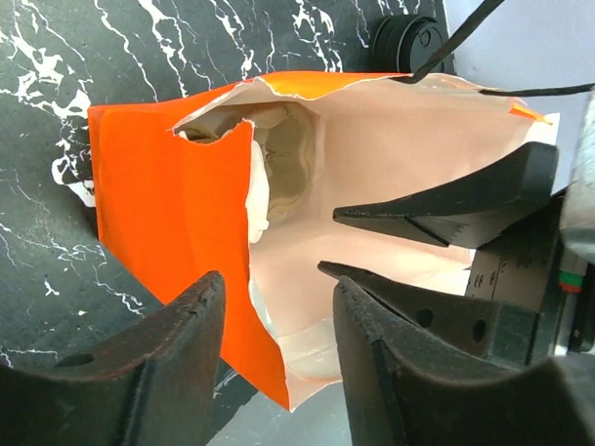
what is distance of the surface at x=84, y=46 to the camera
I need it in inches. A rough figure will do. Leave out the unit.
13

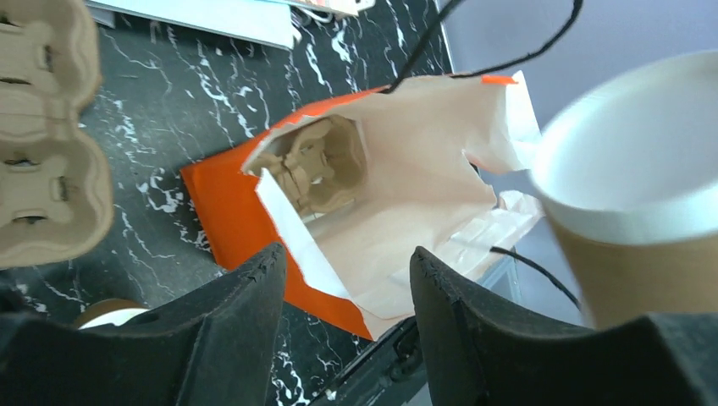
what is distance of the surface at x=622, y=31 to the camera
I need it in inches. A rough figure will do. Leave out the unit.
20

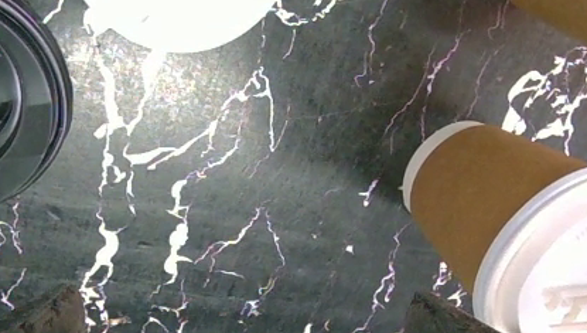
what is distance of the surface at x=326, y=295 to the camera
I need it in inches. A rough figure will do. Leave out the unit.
14

